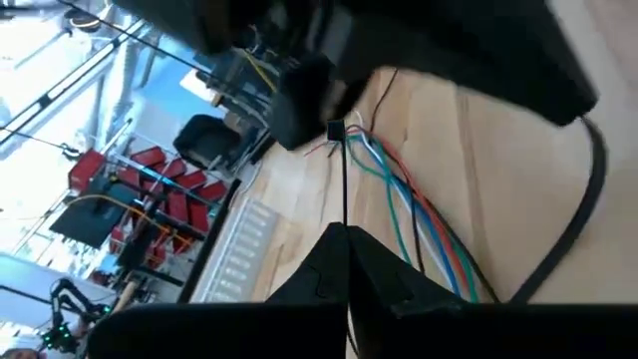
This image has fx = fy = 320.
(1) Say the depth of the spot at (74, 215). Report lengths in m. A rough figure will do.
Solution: Depth: 2.57 m.
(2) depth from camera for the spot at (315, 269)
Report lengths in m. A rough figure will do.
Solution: It's about 0.07 m away.
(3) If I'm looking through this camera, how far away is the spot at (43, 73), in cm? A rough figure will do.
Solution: About 307 cm from the camera.
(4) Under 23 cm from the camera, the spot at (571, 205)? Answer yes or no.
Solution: Yes.
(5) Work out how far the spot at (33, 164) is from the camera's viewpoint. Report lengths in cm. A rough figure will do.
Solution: It's roughly 289 cm from the lens.
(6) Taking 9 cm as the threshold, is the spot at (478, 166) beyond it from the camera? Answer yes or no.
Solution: Yes.
